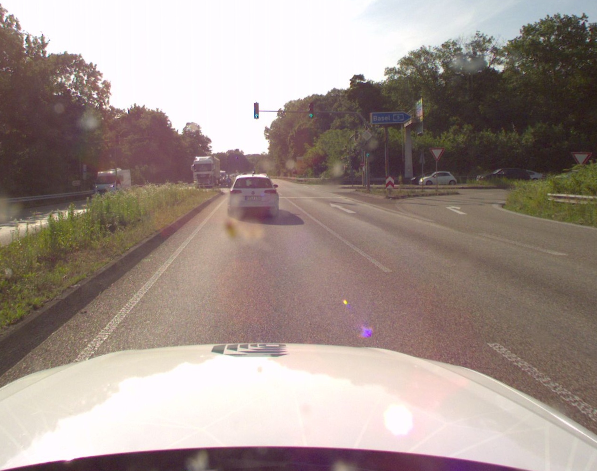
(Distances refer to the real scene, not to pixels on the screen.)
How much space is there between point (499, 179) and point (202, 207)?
34.8m

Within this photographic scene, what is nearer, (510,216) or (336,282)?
(336,282)

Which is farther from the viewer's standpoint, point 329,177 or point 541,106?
point 541,106

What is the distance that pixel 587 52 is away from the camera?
65994 mm

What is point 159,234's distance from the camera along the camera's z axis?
10.3m

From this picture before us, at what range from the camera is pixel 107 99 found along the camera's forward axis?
48.2 m

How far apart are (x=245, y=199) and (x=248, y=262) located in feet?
21.7

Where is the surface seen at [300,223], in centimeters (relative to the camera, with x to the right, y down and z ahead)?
(-4, -40, 1389)

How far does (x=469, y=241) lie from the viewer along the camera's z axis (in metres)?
10.8

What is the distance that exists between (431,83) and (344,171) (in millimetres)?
31822

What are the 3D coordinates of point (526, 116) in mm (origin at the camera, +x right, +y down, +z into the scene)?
(33561, -17978, 71239)

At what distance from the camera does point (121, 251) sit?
7719mm

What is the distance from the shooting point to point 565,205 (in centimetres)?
1637

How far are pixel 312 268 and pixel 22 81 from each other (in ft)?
99.9

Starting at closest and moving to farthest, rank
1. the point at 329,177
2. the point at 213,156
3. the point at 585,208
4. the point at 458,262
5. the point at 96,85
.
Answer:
the point at 458,262, the point at 585,208, the point at 96,85, the point at 213,156, the point at 329,177

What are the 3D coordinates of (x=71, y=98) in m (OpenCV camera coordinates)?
(-23.41, -13.80, 42.76)

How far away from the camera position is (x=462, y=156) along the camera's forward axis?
6222 centimetres

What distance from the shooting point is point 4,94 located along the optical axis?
28.5 metres

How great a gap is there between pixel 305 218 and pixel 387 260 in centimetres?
726

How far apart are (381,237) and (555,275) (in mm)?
4234

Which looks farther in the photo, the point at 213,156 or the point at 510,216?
the point at 213,156

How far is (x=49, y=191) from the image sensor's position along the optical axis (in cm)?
3739

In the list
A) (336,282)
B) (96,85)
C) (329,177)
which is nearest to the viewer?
(336,282)
